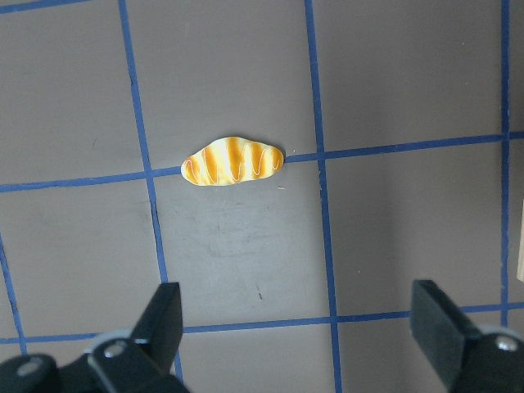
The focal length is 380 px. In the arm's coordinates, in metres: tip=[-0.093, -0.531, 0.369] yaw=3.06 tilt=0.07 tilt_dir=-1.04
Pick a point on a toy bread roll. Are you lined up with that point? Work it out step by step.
Toy bread roll: at (232, 160)
Where the gripper would land: (293, 182)
Gap right in the image ~ -0.079 m
Gap up in the image ~ 0.033 m
Image right, in the arm's axes = (cos(yaw), sin(yaw)) = (cos(3.06), sin(3.06)) = (-0.997, 0.082)
Image up, in the arm's axes = (-sin(yaw), cos(yaw)) = (-0.082, -0.997)
Move = gap right * image right + gap up * image up = -0.079 * (-0.997, 0.082) + 0.033 * (-0.082, -0.997) = (0.076, -0.039) m
Target = tip + move = (-0.093, -0.531) + (0.076, -0.039) = (-0.017, -0.570) m
Distance to move = sqrt(0.076**2 + (-0.039)**2) = 0.085 m
Lined up (within 0.02 m)? 0.085 >= 0.02, so no
